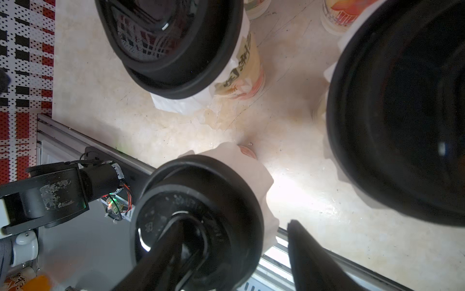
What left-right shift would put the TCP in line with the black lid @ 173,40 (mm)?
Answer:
left: 32
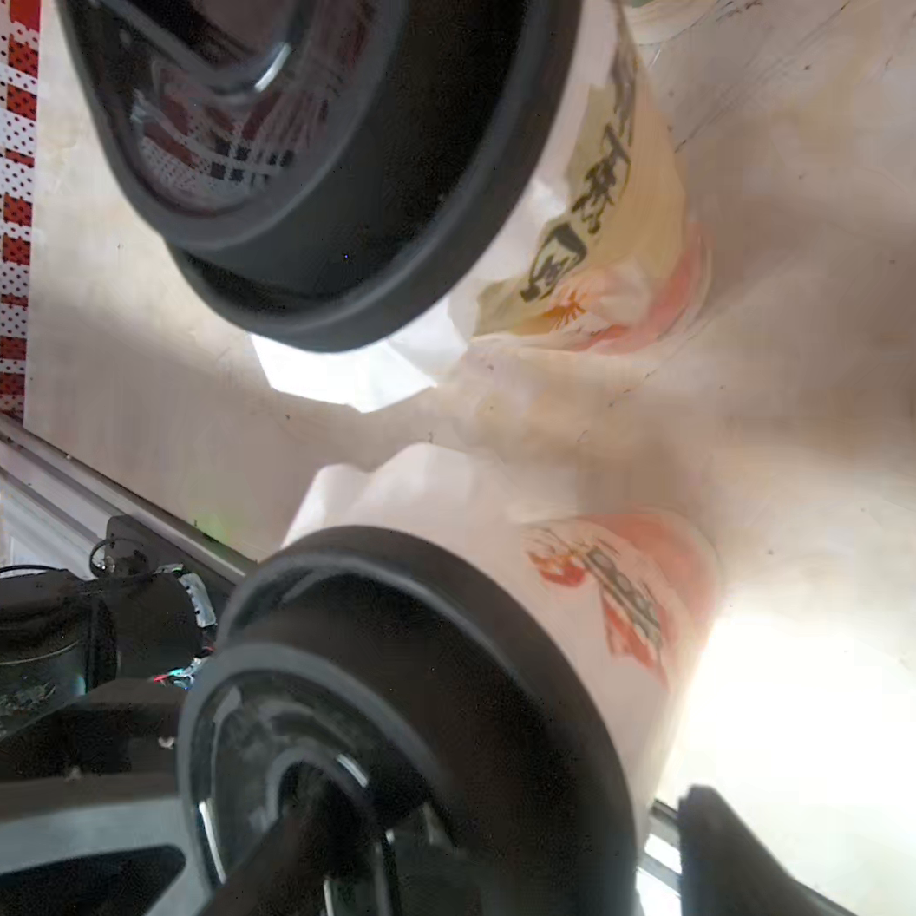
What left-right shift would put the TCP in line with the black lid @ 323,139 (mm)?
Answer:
left: 21
